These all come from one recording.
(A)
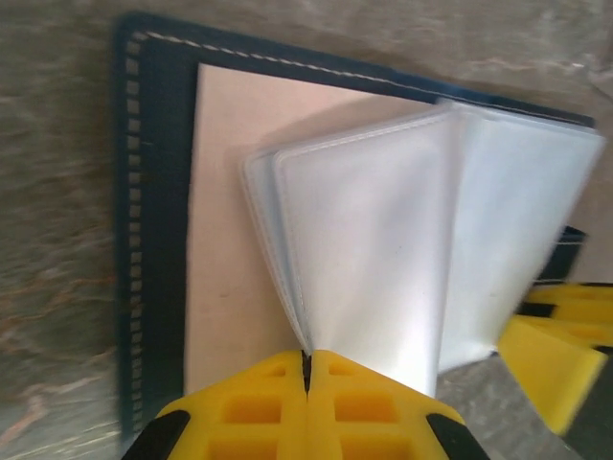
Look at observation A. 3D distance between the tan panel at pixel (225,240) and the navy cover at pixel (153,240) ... 1.6 cm
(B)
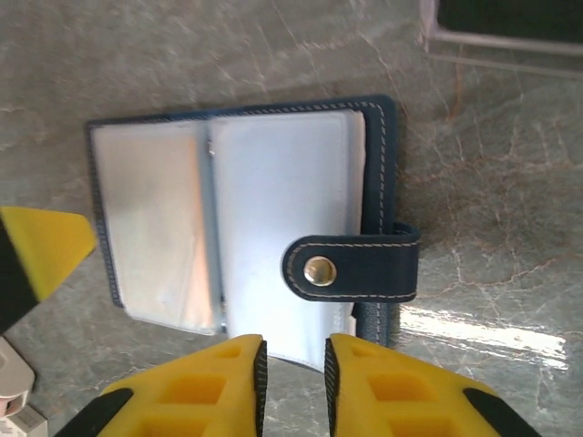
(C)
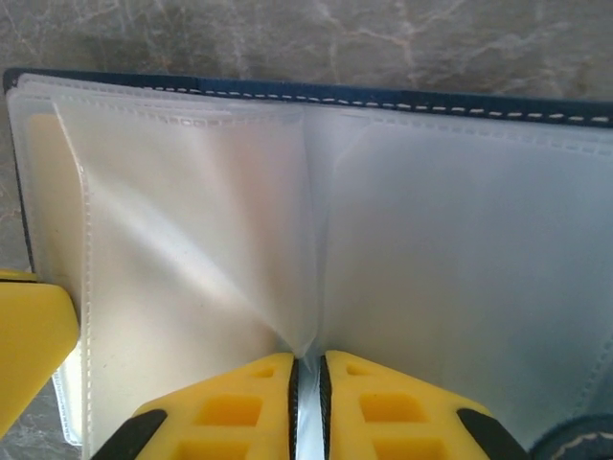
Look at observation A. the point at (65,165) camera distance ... 6.8 cm
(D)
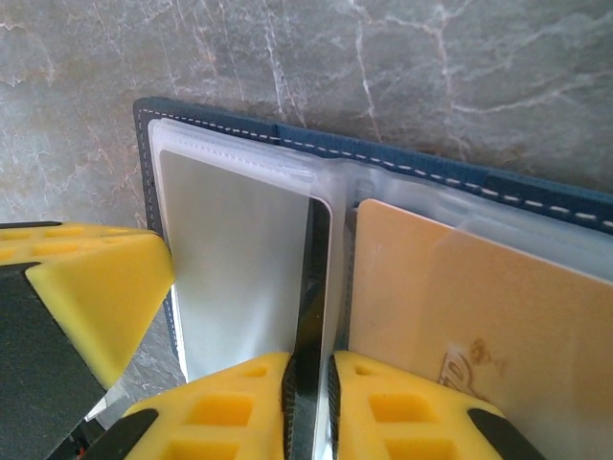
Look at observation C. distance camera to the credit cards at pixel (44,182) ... 9.9 cm
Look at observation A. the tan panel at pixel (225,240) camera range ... 8.7 cm
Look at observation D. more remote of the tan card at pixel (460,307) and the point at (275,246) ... the point at (275,246)
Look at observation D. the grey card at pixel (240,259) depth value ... 9.7 cm
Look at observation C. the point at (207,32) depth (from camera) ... 8.2 cm
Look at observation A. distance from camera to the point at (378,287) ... 11.0 cm
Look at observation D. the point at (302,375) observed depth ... 9.3 cm
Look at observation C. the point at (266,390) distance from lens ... 7.0 cm
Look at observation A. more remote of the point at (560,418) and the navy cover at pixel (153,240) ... the point at (560,418)
